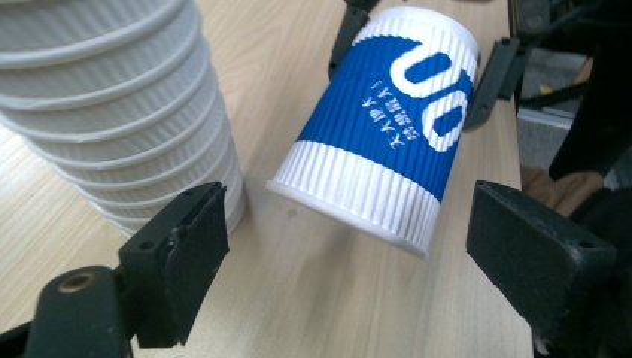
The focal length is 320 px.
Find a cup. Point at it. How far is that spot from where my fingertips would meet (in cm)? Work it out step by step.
Where the fingertips would meet: pixel (343, 200), depth: about 11.4 cm
Cup: pixel (367, 164), depth: about 11.2 cm
Ahead = object depth - fingertip depth = 11.2 - 11.4 = -0.2 cm
Right of the fingertips: about 0.8 cm
Down from the fingertips: about -1.2 cm
Straight-line distance = sqrt(ahead^2 + right^2 + down^2) = sqrt((-0.2)^2 + 0.8^2 + (-1.2)^2) = 1.5 cm
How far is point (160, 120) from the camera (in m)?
0.116
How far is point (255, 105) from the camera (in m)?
0.273
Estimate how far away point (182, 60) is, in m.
0.112
